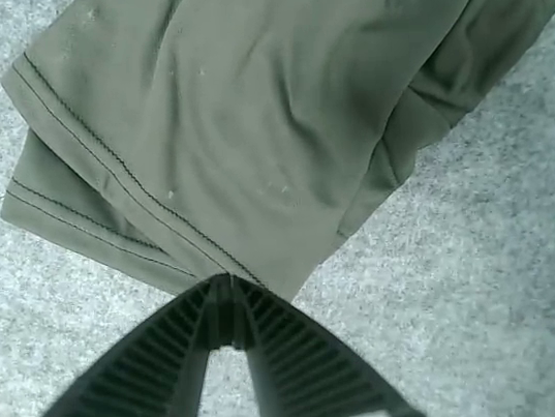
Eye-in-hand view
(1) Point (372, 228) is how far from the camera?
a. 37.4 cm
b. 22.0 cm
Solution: b. 22.0 cm
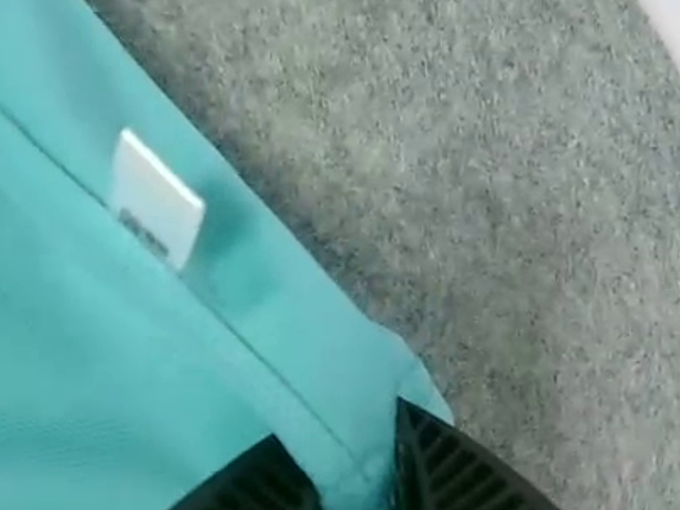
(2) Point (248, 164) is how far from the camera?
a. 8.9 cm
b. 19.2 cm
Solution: b. 19.2 cm
